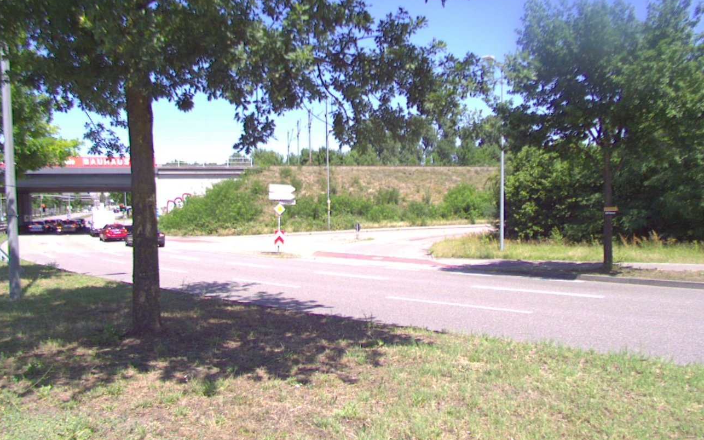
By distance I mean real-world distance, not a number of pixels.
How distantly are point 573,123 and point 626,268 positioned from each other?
14.7 ft

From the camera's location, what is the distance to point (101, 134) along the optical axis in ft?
27.6

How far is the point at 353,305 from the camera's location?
34.3 ft

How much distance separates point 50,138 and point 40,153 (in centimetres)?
209

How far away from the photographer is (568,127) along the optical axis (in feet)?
57.8

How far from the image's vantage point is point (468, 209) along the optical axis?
2211 inches

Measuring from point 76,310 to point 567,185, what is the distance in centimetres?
2380

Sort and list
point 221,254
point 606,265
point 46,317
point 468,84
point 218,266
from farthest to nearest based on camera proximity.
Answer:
point 221,254 → point 218,266 → point 606,265 → point 46,317 → point 468,84

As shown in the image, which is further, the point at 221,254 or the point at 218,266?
the point at 221,254

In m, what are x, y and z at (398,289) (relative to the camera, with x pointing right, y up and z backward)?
(1.15, -1.67, -13.44)

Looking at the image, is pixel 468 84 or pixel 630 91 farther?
pixel 630 91

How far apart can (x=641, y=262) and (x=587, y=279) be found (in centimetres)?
434

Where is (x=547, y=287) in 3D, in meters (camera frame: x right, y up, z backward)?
(4.94, -1.66, -13.94)

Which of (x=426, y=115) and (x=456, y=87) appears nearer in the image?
(x=456, y=87)

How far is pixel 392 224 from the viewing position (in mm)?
52567

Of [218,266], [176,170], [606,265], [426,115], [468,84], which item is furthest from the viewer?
[176,170]

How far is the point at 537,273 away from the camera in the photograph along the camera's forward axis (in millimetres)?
17462

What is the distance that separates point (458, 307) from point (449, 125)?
5.45 m

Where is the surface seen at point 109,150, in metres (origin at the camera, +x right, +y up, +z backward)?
(-3.85, 1.08, -8.60)

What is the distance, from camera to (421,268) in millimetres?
20892

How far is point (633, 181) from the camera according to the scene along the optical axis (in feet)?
83.5

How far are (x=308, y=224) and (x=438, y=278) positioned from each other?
33357 millimetres

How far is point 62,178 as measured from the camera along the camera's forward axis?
5652 centimetres
